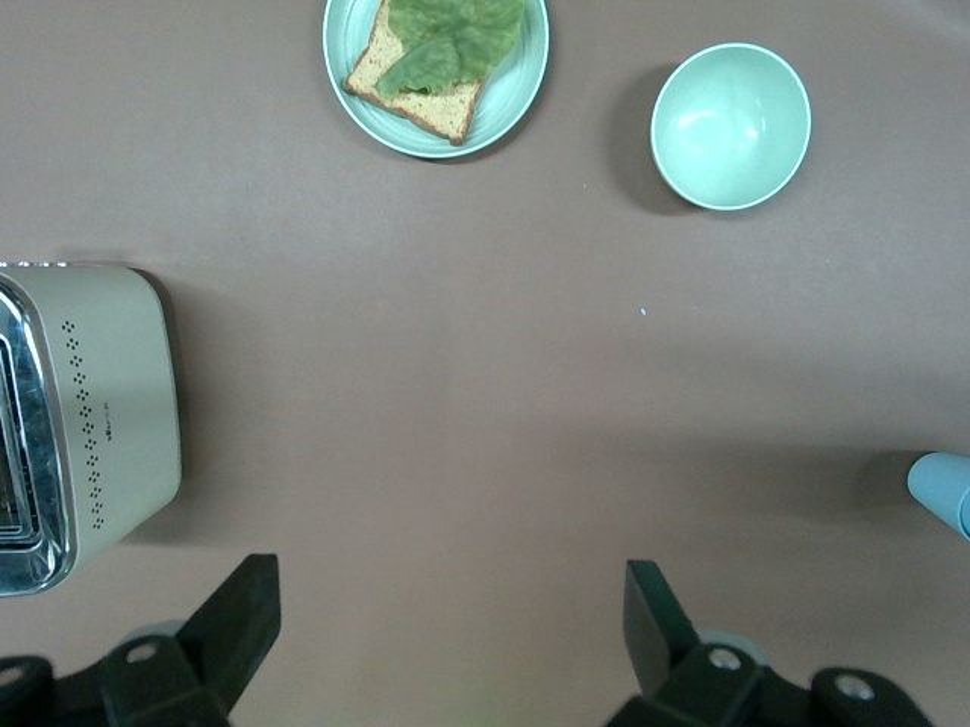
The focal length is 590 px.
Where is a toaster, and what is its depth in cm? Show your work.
Pixel: (88, 409)
Edges: (90, 265), (90, 559)
Apparent size = 559 - 265 = 294 px
Physical size ~ 24.7 cm
Depth = focal length * physical size / apparent size = 590 * 24.7 / 294 = 49.6 cm
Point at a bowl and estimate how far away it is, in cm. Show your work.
Pixel: (732, 112)
Edges: (730, 43), (730, 209)
Apparent size = 209 - 43 = 166 px
Physical size ~ 13.8 cm
Depth = focal length * physical size / apparent size = 590 * 13.8 / 166 = 49.0 cm
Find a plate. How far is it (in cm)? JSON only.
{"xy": [513, 84], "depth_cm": 53.0}
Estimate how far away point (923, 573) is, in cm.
61.6
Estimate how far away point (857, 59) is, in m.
0.532
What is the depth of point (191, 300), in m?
0.579
